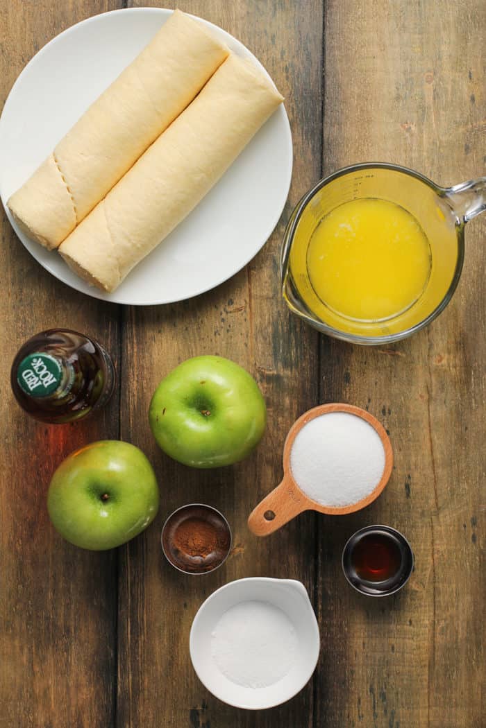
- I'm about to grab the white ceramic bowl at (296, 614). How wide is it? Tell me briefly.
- 0.091 m wide.
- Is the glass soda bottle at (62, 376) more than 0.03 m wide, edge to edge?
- Yep.
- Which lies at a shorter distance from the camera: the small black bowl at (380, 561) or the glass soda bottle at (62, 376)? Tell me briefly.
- Looks like the glass soda bottle.
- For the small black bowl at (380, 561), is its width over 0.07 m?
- Nope.
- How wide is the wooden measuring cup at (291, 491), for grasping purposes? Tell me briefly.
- My estimate is 0.064 m.
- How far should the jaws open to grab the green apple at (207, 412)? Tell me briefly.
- Roughly 0.080 m.
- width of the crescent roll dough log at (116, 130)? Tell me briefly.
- Close to 0.049 m.
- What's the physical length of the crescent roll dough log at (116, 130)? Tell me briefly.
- Probably 0.190 m.
